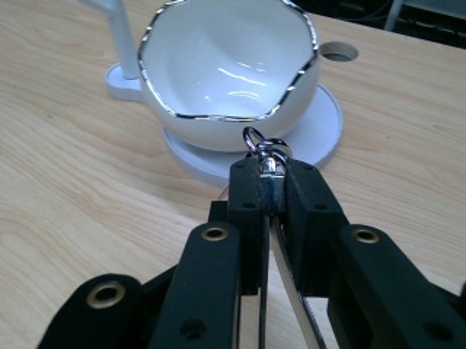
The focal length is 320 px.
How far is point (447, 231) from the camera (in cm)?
23.3
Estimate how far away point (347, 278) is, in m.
0.067
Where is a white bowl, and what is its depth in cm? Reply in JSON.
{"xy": [229, 57], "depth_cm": 29.0}
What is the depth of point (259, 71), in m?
0.283
